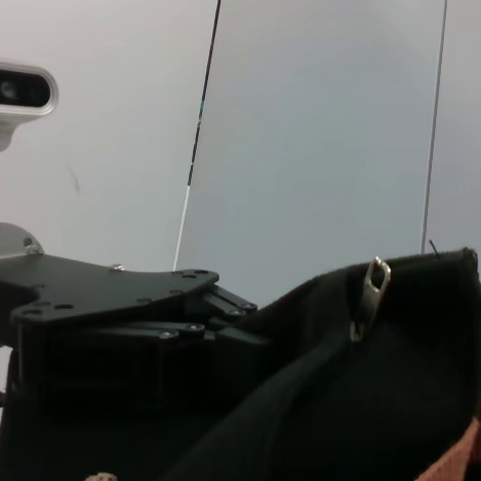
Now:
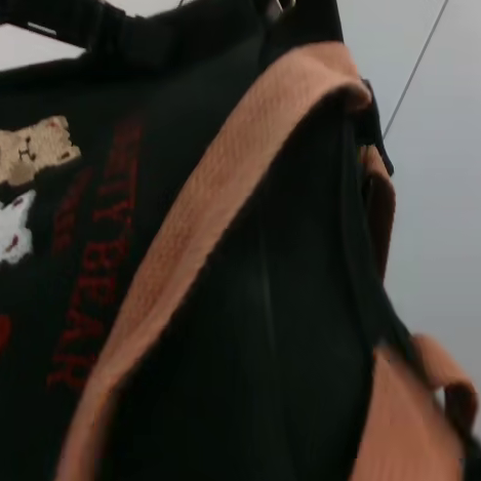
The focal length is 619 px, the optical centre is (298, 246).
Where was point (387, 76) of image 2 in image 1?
[398, 209]
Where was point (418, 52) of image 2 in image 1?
[421, 178]
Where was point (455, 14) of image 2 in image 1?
[444, 131]
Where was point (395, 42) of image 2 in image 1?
[394, 175]
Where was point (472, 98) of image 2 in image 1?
out of view
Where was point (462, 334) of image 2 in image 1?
out of view
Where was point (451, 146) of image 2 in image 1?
out of view
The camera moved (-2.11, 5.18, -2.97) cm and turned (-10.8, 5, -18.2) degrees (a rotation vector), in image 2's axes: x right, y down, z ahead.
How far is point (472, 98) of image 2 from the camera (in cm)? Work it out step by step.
Same point in image 1: out of view, so can't triangulate
Depth by eye ~ 63.1 cm
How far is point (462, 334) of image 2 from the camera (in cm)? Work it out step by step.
Same point in image 1: out of view, so can't triangulate
Depth by eye ~ 56.5 cm
